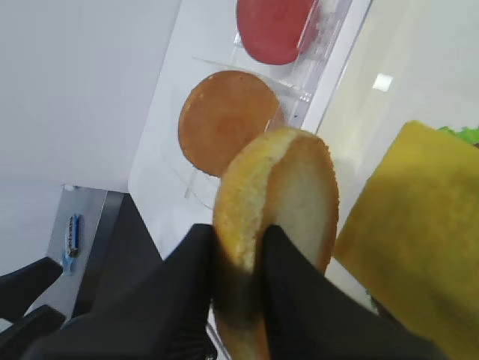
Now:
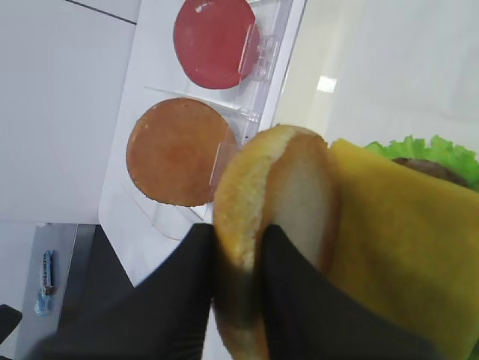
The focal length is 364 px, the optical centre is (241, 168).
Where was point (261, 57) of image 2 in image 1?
[320, 35]
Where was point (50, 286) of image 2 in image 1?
[75, 248]
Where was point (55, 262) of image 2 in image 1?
[81, 227]
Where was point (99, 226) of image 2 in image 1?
[127, 194]
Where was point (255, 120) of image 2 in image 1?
[306, 99]
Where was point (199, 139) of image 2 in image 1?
[250, 114]
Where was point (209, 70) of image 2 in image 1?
[267, 44]
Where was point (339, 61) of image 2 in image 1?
[409, 43]
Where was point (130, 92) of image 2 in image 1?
[170, 65]
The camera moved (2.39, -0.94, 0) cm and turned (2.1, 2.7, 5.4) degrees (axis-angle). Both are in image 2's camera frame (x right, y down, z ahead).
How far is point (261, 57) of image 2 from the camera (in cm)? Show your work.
In image 1: (320, 35)
Lens distortion: small
Without the rotation = (320, 35) rotated by (-2.1, -2.7, -5.4) degrees = (289, 45)
Disparity in x = 289 − 261 = 28 px
Pixels from centre = 289 − 241 = 48 px
Depth = (focal length × move right − pixels from centre × move ahead) ÷ disparity = (364 × 2.39 − 48 × 0) ÷ 28 = (869.96 − 0) ÷ 28 = 869.96 ÷ 28 = 31.1 cm
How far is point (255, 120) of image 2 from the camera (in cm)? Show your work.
In image 1: (306, 99)
Lens distortion: small
Without the rotation = (306, 99) rotated by (-2.1, -2.7, -5.4) degrees = (282, 108)
Disparity in x = 282 − 255 = 27 px
Pixels from centre = 282 − 241 = 41 px
Depth = (focal length × move right − pixels from centre × move ahead) ÷ disparity = (364 × 2.39 − 41 × 0) ÷ 27 = (869.96 − 0) ÷ 27 = 869.96 ÷ 27 = 32.2 cm
